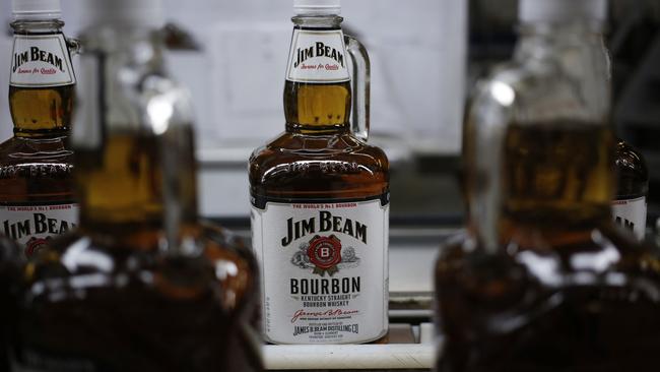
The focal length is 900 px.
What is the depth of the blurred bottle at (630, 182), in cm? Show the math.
Endpoints: (618, 138), (640, 238)
Actual size ≈ 7.4 cm
Size in the image = √((640 - 618)² + (238 - 138)²) = 102 px
Distance = focal length · actual size / size in the image = 900 · 7.4 / 102 = 65.3 cm
